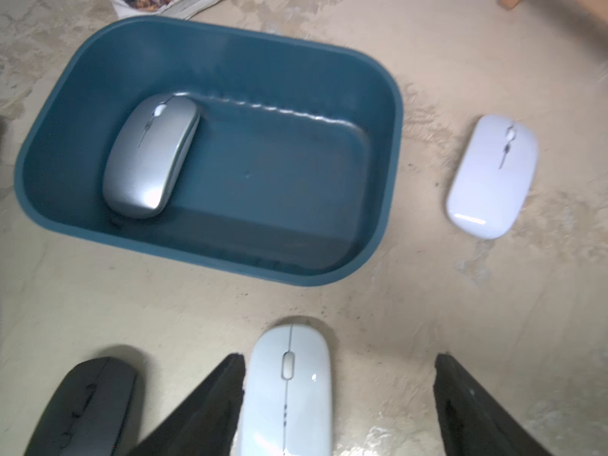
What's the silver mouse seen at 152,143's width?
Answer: I'd put it at 58 millimeters.
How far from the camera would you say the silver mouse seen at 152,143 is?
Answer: I'd estimate 215 millimeters.
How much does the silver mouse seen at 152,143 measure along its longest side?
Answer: I'd put the silver mouse seen at 152,143 at 109 millimeters.
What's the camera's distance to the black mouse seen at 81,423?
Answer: Roughly 166 millimeters from the viewpoint.
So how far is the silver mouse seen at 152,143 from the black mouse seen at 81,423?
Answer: Straight line: 190 millimeters.
